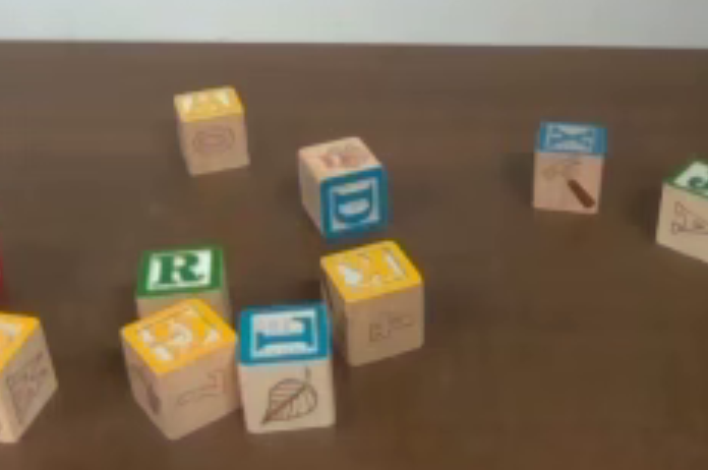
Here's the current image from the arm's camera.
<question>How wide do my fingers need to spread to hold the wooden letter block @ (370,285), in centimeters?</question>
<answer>3.4</answer>
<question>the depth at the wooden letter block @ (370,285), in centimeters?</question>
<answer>36.4</answer>
